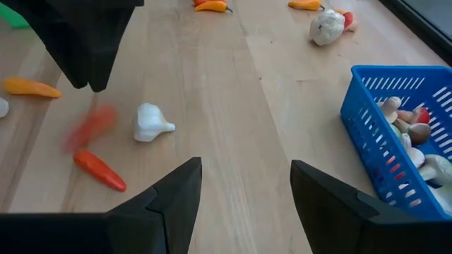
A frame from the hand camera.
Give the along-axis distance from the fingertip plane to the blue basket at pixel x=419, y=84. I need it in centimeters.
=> Approximately 15.3 centimeters.
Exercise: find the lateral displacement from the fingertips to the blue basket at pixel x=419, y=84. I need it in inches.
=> Right by 7.8 inches.
